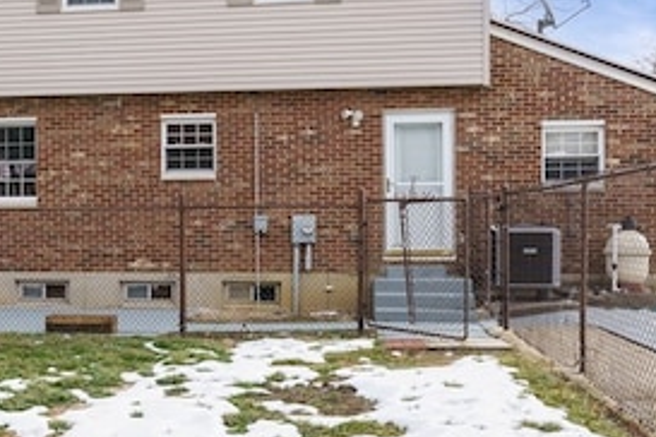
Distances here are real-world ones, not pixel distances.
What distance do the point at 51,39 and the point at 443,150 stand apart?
5997 millimetres

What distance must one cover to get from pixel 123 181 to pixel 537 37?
6274 mm

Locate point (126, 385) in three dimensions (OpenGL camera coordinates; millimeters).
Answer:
(-1721, -1419, -7023)

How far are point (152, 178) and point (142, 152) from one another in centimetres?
42

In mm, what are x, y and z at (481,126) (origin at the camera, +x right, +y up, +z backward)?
(2123, 1312, -12366)

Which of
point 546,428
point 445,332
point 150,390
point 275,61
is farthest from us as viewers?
point 275,61

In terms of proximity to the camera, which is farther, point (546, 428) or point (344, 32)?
point (344, 32)

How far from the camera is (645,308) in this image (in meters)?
11.4

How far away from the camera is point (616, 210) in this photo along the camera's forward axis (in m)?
12.6

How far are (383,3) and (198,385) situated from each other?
7.10 m

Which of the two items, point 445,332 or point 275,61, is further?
point 275,61

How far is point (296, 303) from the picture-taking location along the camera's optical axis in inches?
478

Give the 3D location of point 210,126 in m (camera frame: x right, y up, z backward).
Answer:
(-1.75, 1.37, -12.34)

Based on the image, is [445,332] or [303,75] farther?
[303,75]

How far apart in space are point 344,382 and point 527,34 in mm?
7168

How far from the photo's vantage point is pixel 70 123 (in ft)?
40.5

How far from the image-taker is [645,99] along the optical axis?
1248 cm

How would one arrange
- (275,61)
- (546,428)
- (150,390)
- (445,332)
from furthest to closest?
1. (275,61)
2. (445,332)
3. (150,390)
4. (546,428)

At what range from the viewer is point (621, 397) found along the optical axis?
6.75 meters

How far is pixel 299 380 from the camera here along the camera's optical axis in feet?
23.7

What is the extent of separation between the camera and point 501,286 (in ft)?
35.2

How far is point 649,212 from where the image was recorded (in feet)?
41.1

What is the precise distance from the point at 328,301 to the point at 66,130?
15.3ft
